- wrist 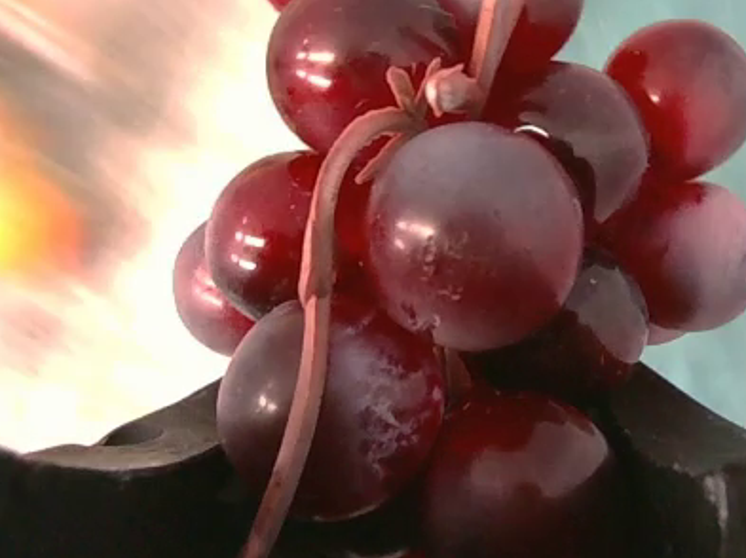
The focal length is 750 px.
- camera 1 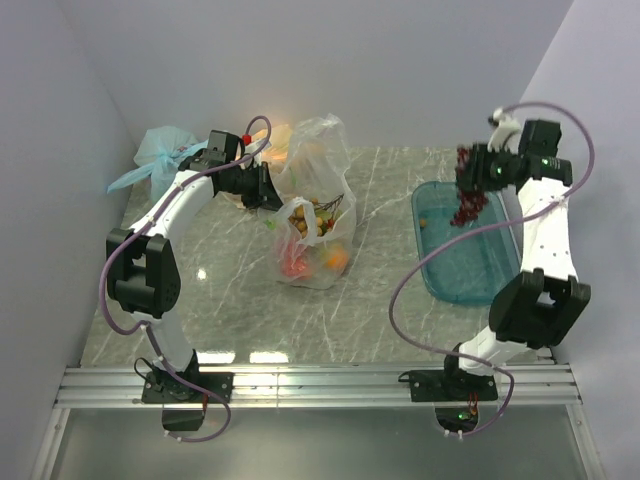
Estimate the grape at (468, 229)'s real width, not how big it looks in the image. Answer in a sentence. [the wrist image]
For the grape at (468, 229), the width is 2.2 cm.
